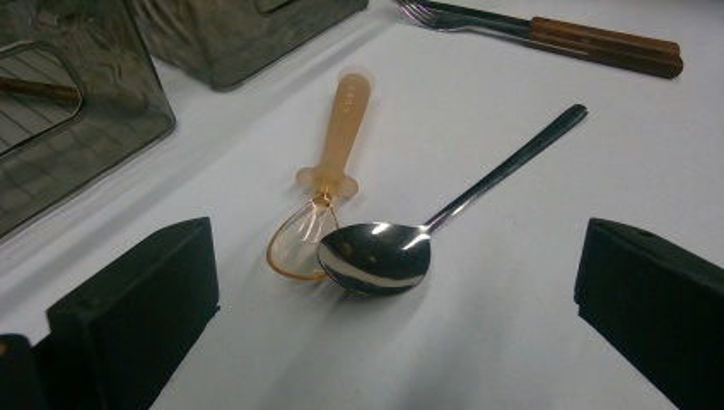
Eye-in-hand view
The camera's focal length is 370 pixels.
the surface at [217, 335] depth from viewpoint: 12.9 cm
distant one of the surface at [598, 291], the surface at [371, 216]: the surface at [371, 216]
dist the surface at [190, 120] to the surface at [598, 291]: 19.6 cm
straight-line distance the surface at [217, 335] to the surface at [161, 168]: 9.0 cm
